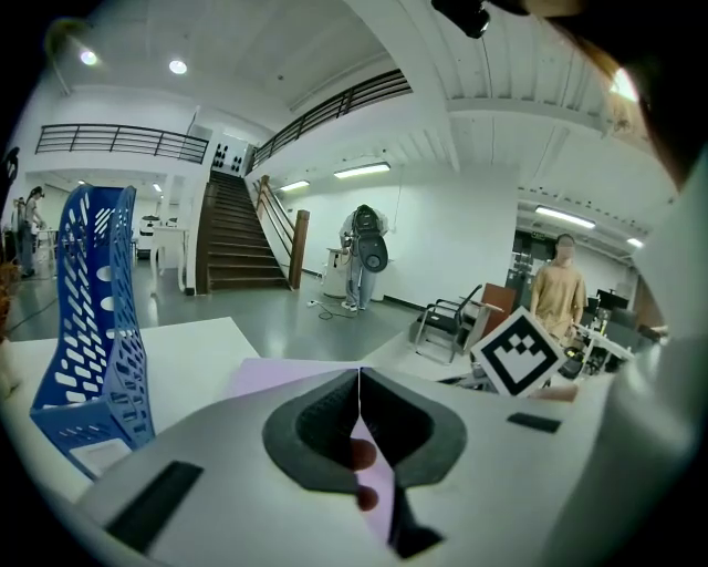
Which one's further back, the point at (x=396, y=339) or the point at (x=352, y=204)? The point at (x=352, y=204).
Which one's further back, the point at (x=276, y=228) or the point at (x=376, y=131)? The point at (x=276, y=228).
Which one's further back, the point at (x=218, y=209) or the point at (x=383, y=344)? The point at (x=218, y=209).
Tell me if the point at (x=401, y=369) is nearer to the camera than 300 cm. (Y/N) Y.
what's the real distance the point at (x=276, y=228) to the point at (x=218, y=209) About 139 cm.
